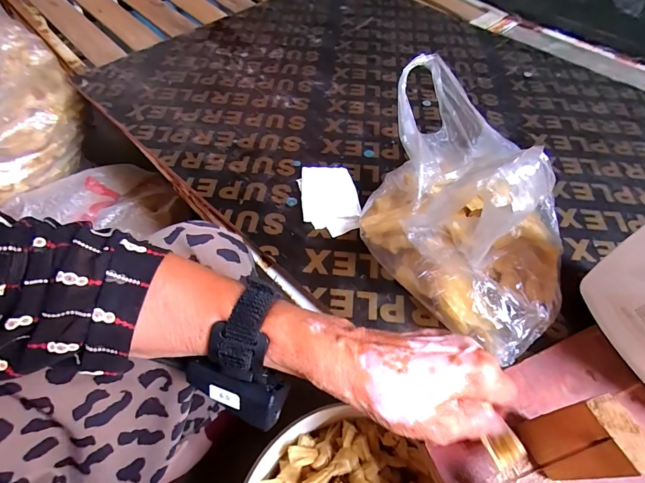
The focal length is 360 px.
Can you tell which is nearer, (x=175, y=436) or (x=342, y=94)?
(x=175, y=436)

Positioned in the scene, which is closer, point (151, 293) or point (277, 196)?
point (151, 293)

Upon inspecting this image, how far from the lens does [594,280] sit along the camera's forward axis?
33.5cm

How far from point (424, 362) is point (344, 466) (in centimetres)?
26.9

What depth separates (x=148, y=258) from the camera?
0.788 ft

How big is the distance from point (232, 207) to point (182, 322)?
0.734ft

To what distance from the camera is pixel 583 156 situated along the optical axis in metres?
0.495

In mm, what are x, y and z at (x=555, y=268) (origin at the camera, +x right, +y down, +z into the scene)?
(230, 27, 360)

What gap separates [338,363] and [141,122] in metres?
0.473

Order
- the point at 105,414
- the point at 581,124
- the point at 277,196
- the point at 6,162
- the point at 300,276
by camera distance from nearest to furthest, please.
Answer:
the point at 105,414 < the point at 300,276 < the point at 277,196 < the point at 581,124 < the point at 6,162

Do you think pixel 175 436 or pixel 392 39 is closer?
pixel 175 436

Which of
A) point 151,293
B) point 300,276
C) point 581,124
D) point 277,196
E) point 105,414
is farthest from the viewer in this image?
point 581,124

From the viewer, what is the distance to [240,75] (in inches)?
23.48

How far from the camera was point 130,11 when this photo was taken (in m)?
0.764

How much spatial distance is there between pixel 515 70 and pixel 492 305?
512 millimetres

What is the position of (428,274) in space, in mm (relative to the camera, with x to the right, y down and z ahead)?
(95, 30, 326)

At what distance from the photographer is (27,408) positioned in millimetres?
275

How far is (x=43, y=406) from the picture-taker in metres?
0.274

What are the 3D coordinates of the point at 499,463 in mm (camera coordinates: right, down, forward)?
(121, 151, 248)

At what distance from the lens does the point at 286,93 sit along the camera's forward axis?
0.572 m

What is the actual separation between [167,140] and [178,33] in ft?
1.040

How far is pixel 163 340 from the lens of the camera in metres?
0.230

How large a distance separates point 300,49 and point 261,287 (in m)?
0.554
